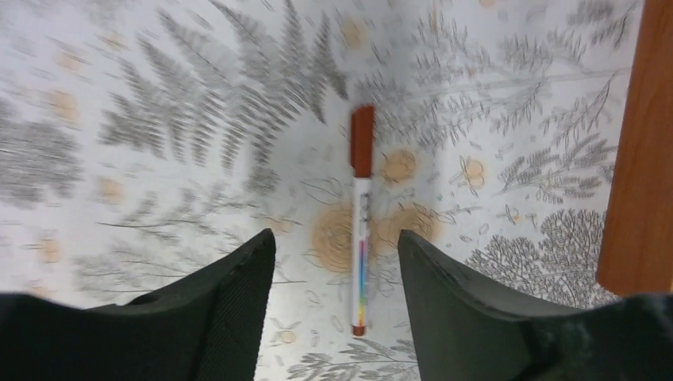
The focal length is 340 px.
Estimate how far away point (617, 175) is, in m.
0.199
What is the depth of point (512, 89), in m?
0.196
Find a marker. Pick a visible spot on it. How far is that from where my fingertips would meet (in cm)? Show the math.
Where the fingertips would meet: at (337, 236), depth: about 14.9 cm
Marker: at (363, 115), depth: about 20.0 cm
Forward = object depth - fingertip depth = 20.0 - 14.9 = 5.1 cm
Right of the fingertips: about 1.4 cm
Down from the fingertips: about -6.4 cm
Total distance = sqrt(forward^2 + right^2 + down^2) = sqrt(5.1^2 + 1.4^2 + (-6.4)^2) = 8.3 cm
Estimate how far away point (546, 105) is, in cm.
19.7
